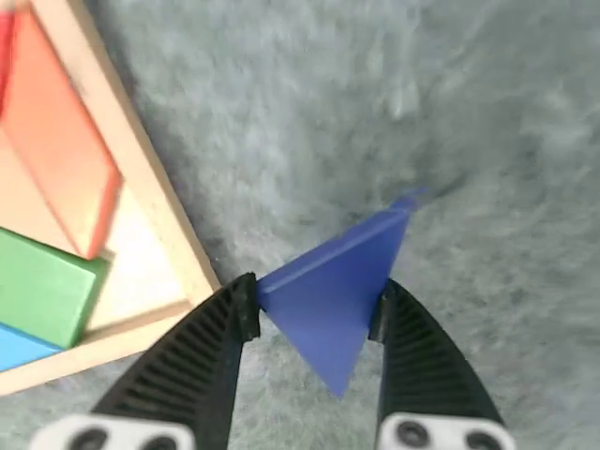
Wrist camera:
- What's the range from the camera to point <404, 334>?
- That's 10.2 centimeters.
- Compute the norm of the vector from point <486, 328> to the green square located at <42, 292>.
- 16.0 centimeters
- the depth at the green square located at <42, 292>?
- The camera is 14.9 centimeters from the green square located at <42, 292>.
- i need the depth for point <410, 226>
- 14.6 centimeters, roughly.
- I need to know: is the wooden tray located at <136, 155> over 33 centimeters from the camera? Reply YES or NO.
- NO
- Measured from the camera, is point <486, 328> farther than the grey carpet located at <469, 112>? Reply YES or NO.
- YES
